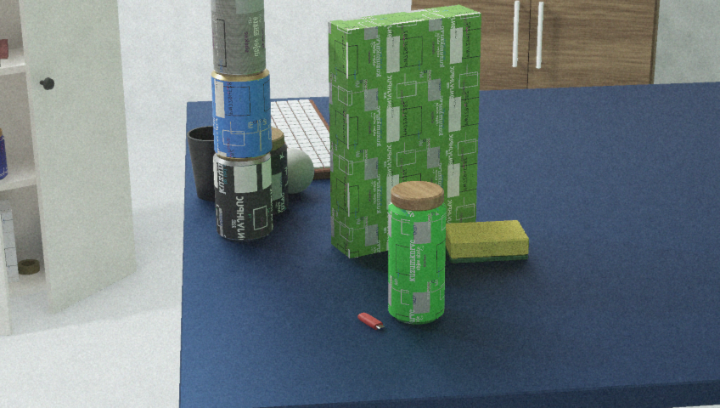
width of the can at (243, 198): 0.07 m
the plug at (371, 321)–the box at (401, 117) distance: 0.29 m
